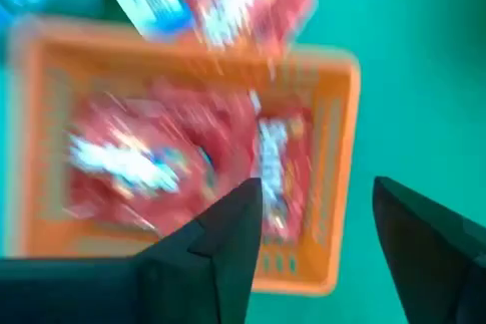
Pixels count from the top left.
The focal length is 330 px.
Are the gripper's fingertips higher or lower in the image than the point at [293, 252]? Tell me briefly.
In the image, the gripper's fingertips appear higher than the point at [293, 252].
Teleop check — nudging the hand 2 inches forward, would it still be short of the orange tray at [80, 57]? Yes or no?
Yes.
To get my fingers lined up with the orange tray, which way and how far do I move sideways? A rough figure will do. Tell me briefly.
It's 4 inches to the left.
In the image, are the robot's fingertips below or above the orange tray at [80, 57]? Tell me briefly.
The robot's fingertips appear below the orange tray at [80, 57] in the image.
